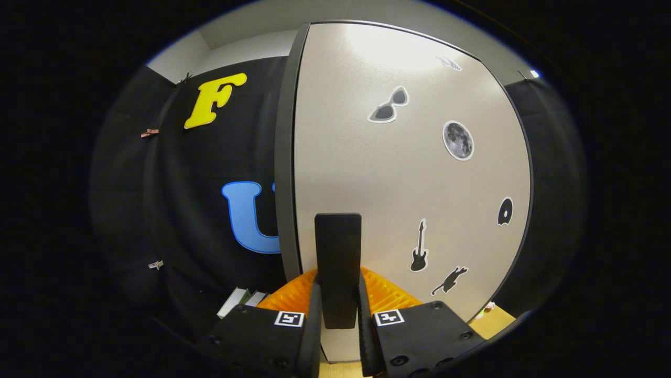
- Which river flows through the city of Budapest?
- The Danube
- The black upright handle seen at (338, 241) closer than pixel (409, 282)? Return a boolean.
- True
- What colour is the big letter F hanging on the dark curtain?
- The letter F is yellow.
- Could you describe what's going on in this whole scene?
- A gripper with orange fingers is positioned at a dark upright handle on a large pale panel decorated with stickers, including sunglasses, a moon and a guitar. To the left, a black curtain carries big colourful letters. The view is rounded and dark at the edges, as if through a fisheye lens.
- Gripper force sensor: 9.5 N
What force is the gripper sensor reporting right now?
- The gripper force sensor reports 9.5 N.
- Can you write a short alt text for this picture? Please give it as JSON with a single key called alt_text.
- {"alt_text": "Fisheye view of a gripper at a black handle on a pale panel covered with stickers, beside a black curtain with large letters."}
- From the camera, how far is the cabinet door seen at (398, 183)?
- Around 142 mm.
